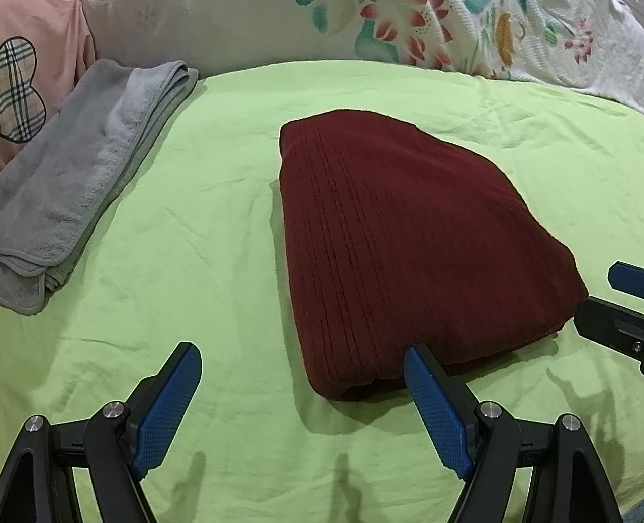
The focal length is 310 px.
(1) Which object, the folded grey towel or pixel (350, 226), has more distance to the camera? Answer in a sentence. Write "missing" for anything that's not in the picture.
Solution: The folded grey towel is the farther one.
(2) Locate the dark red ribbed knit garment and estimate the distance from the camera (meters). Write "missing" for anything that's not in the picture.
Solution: (403, 247), 0.208 m
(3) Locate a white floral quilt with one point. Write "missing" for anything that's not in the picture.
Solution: (383, 1)
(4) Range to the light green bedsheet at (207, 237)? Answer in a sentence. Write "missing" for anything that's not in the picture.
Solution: I'd say 0.325 m.
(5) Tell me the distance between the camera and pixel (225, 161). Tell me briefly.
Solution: 0.411 m or so.
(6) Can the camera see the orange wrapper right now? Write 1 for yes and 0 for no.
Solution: 0
